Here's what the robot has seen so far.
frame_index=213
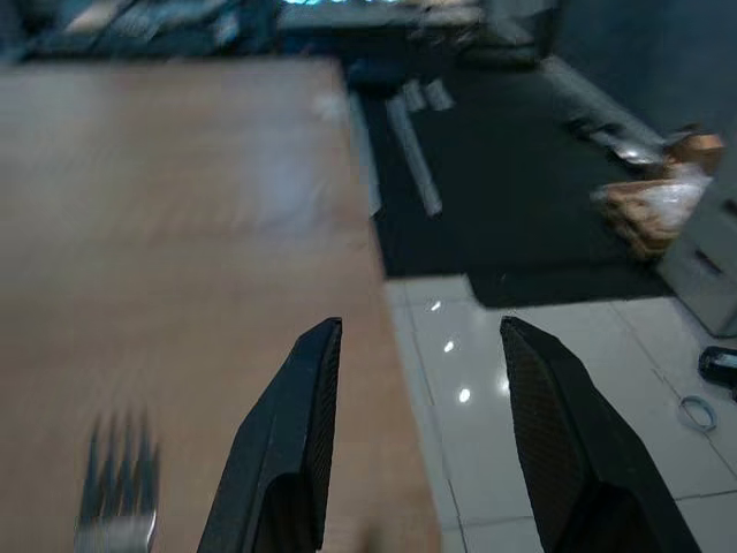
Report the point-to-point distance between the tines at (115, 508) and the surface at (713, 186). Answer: approximately 50.2in
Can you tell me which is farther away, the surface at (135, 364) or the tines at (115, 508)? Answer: the surface at (135, 364)
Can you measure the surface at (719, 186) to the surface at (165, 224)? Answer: approximately 46.9in
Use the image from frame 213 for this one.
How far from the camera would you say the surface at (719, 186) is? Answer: approximately 41.2in
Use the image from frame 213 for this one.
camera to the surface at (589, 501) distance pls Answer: approximately 2.6in
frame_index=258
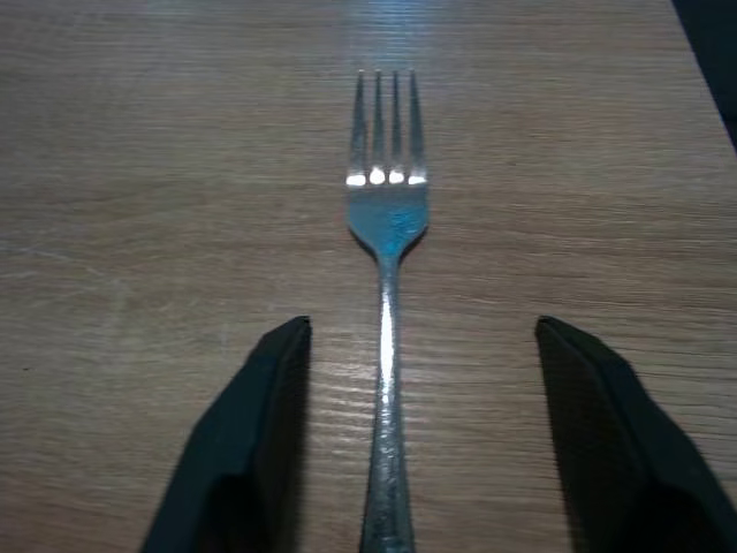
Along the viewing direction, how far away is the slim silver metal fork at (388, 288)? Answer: approximately 4.2in
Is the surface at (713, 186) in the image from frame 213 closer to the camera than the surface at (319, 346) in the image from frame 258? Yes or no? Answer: no
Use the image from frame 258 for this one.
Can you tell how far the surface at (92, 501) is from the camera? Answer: approximately 3.6in
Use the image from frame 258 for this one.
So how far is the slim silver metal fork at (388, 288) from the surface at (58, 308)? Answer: approximately 3.1in
